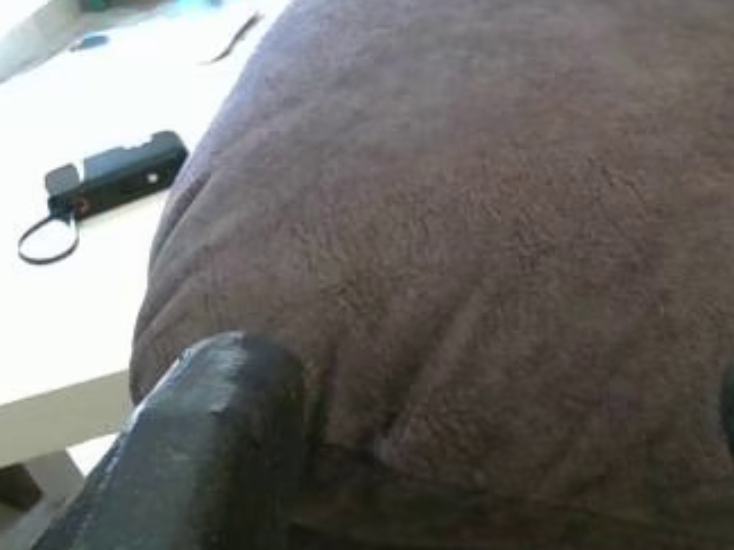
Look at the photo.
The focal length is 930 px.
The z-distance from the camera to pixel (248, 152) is 23.6 centimetres.
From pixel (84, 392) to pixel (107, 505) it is 53.3 centimetres.
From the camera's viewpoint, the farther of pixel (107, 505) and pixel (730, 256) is pixel (730, 256).
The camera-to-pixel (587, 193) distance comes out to 19.2 centimetres.
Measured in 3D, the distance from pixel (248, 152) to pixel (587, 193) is 8.9 centimetres.
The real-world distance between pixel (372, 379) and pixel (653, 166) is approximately 7.6 centimetres.
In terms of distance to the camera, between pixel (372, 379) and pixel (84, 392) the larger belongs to pixel (84, 392).
